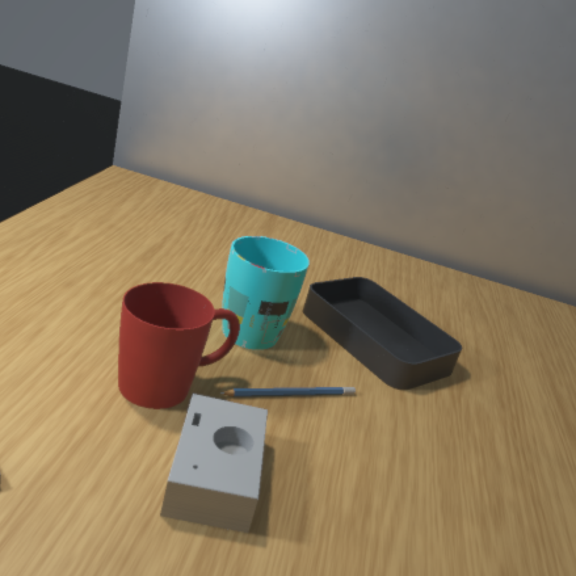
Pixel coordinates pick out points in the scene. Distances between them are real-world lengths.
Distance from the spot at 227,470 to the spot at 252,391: 14.3 centimetres
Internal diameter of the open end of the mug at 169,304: 7.7 centimetres
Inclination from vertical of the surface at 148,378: 6°
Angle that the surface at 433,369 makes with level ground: 90°
